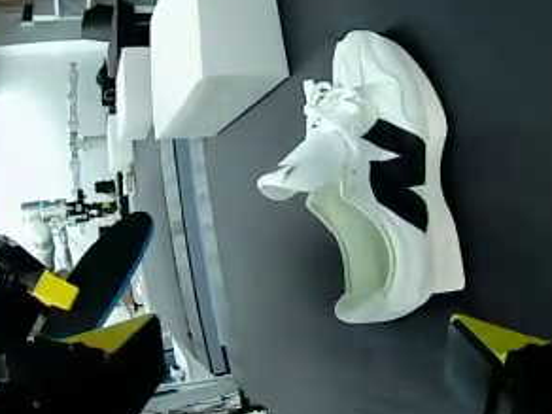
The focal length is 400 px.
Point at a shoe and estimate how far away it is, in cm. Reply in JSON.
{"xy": [367, 157], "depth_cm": 34.0}
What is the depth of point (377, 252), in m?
0.358
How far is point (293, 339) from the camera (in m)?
0.673
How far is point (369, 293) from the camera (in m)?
0.336
